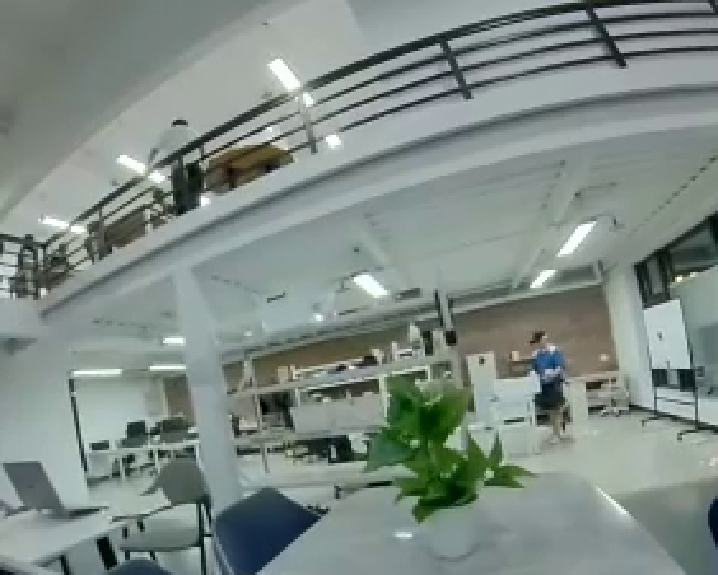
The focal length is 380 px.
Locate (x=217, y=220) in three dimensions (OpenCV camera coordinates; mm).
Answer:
(-1163, -609, 3175)

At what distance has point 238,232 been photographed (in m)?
3.181

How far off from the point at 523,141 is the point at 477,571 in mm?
2829

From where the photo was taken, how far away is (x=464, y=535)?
0.558 meters

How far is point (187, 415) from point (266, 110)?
4410 mm

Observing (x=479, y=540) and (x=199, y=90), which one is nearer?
(x=479, y=540)

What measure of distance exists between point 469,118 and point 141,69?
3.717 metres

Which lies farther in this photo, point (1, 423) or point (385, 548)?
point (1, 423)

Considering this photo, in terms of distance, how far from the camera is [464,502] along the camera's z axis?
56.5 cm

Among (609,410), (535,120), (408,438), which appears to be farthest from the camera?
(609,410)

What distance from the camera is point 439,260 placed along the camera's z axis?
16.626 ft

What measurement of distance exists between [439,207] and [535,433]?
3.430 meters

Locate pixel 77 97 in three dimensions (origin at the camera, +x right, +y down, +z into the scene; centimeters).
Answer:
(-338.2, -269.0, 411.1)

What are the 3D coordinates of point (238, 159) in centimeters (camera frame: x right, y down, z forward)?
(-110.9, -128.1, 365.3)

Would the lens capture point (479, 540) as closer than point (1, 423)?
Yes

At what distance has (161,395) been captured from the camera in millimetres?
5502

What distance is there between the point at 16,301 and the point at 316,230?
3.643m

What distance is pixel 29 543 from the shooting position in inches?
26.86

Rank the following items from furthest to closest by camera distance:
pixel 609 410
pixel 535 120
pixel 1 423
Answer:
pixel 609 410
pixel 1 423
pixel 535 120

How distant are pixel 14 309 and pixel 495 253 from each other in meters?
5.982

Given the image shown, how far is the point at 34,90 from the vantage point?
4012 millimetres

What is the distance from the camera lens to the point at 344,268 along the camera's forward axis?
4.632m

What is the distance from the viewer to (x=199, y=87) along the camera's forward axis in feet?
14.935
